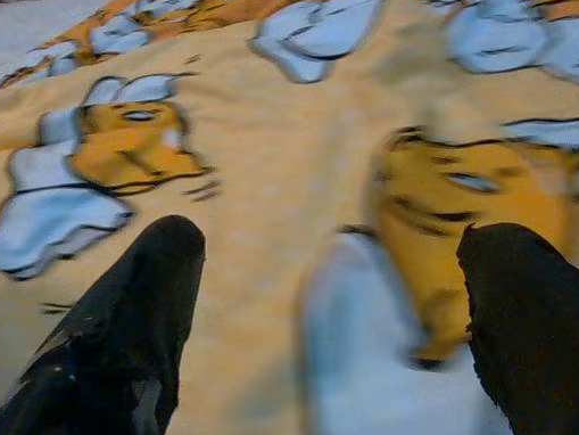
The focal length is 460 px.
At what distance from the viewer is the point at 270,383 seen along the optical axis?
0.223 m

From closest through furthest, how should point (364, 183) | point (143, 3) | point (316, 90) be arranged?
point (364, 183) < point (316, 90) < point (143, 3)

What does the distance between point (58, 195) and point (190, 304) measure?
346 mm

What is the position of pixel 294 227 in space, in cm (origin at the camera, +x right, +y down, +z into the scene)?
(0.3, 0.6, 29.3)

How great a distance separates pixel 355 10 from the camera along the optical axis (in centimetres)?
46.4

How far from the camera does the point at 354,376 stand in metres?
0.215

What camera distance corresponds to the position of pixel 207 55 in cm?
52.2

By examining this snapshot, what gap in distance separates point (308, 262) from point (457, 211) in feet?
0.298

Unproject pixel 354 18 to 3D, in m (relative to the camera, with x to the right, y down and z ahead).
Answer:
(0.066, -0.201, 0.459)

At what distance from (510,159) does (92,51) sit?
67.4 centimetres

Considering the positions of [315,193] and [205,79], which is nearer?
[315,193]

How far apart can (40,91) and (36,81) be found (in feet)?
0.079

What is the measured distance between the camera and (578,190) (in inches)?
10.58

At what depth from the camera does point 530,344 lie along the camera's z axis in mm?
75

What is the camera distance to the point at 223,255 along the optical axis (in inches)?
12.01

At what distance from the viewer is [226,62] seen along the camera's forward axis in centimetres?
49.5

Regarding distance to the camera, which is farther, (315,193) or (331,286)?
(315,193)

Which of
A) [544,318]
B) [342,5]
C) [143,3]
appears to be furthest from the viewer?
[143,3]

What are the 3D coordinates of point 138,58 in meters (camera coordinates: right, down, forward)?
(-0.190, -0.199, 0.576)

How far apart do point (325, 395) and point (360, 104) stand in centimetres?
21.0

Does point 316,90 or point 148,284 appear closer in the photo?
point 148,284

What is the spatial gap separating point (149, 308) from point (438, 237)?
20.6 centimetres

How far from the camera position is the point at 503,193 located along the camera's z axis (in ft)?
0.875
